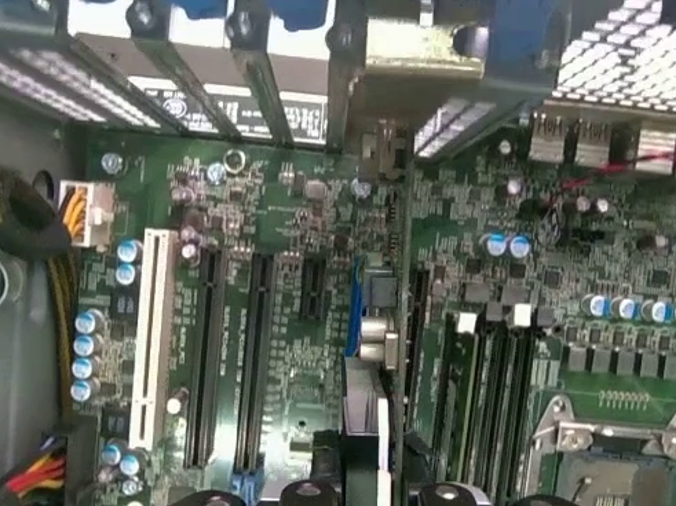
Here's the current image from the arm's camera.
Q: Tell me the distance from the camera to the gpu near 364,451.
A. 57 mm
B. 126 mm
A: B
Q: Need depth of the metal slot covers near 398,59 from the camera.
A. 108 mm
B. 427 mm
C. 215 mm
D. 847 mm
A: A
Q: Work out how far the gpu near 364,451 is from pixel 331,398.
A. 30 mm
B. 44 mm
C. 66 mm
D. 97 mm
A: D
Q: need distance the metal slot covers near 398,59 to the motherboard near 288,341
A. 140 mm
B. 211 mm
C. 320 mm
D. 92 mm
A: A
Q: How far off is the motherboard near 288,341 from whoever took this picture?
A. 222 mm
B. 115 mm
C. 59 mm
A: A
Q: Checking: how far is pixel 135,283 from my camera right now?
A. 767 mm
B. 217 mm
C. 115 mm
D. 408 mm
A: B
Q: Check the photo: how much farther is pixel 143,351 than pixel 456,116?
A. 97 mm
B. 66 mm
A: B
